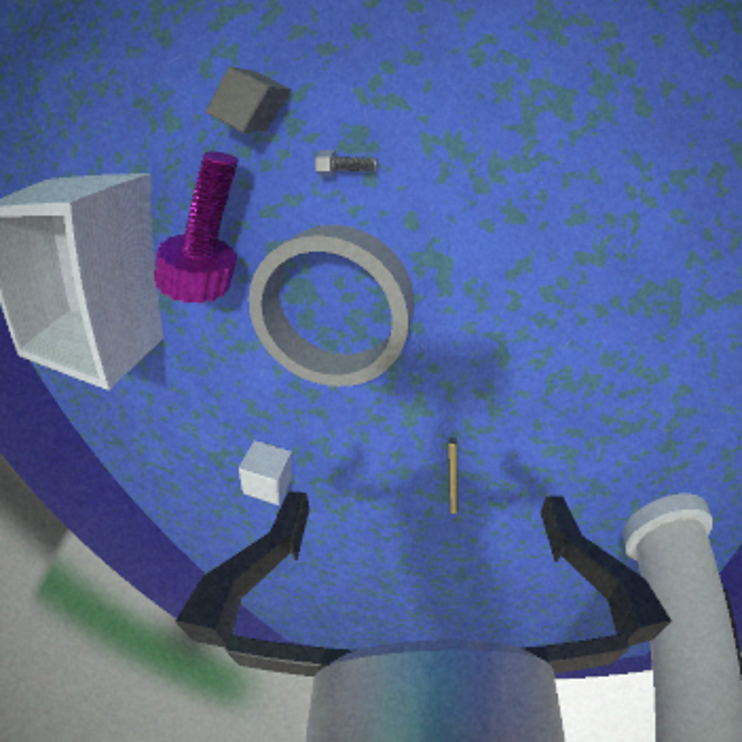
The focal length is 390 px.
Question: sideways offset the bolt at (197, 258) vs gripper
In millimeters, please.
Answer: left: 123

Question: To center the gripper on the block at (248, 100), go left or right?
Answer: left

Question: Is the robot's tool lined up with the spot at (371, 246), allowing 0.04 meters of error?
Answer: No.

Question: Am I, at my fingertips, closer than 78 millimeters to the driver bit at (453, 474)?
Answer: No.

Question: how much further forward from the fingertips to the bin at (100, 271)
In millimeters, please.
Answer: 82

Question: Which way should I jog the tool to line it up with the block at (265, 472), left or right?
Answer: left

